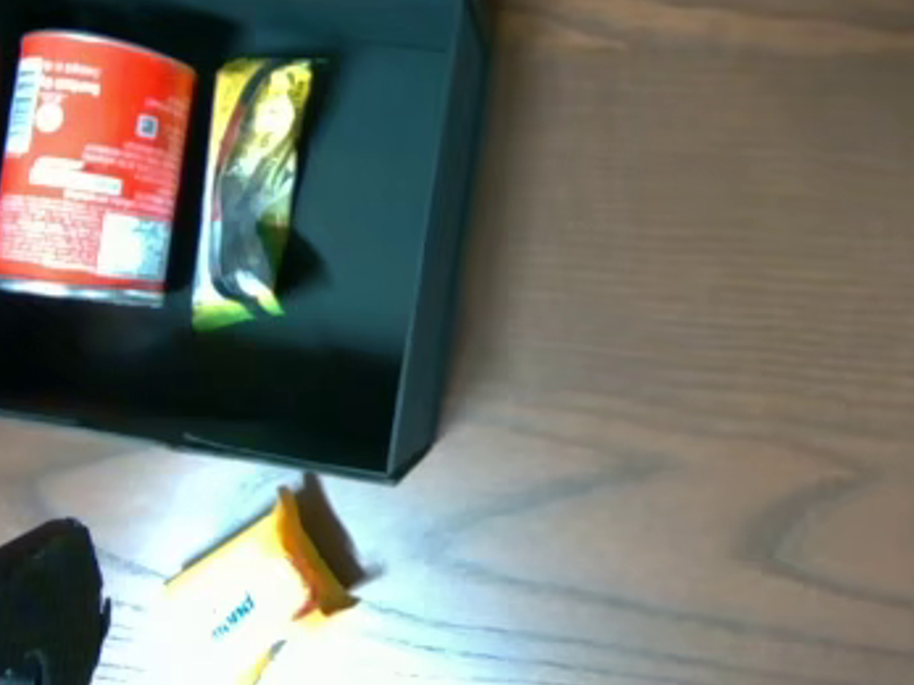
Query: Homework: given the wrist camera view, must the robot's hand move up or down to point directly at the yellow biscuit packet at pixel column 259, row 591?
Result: down
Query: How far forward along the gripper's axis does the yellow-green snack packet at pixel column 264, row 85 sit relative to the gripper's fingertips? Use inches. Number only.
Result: 10.9
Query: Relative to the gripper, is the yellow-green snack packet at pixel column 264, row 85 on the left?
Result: Yes
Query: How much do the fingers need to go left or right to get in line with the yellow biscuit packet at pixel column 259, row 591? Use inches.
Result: left 4.0
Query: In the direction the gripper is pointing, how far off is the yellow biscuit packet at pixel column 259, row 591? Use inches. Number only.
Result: 7.6
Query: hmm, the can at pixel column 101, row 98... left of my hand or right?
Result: left
